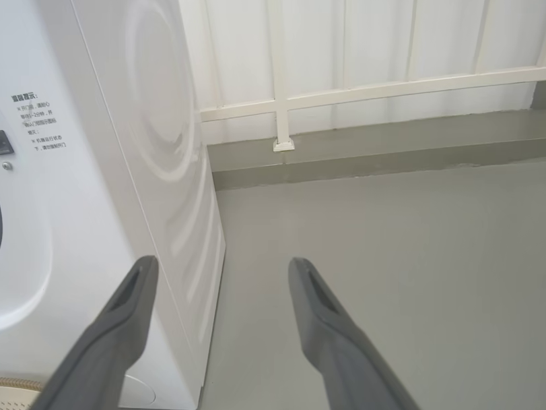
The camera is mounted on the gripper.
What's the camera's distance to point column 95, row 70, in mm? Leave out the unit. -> 260
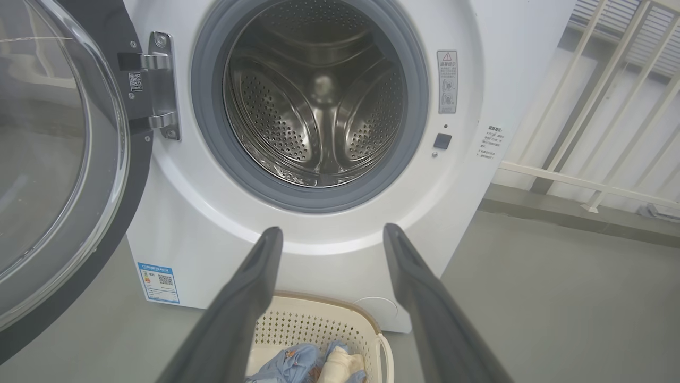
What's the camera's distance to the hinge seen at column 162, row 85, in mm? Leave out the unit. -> 314
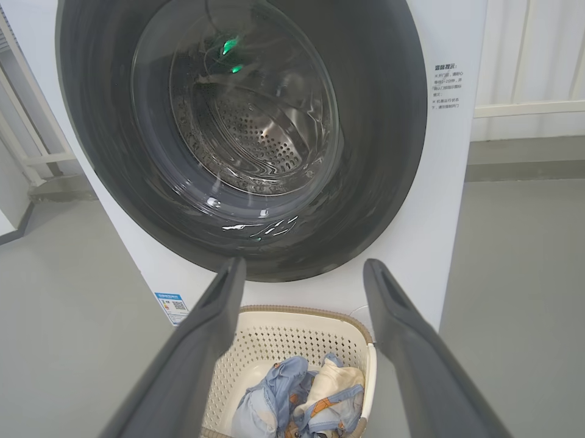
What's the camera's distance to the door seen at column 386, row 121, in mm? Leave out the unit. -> 319
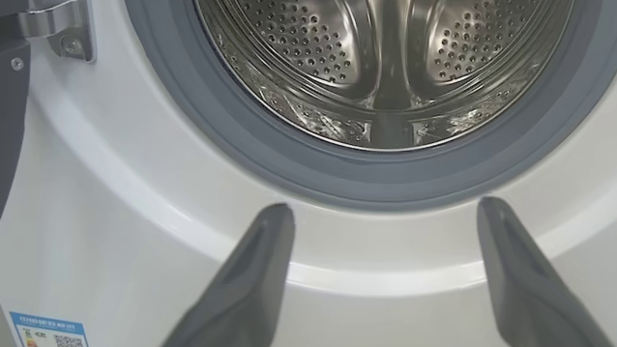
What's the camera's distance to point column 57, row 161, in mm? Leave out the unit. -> 357
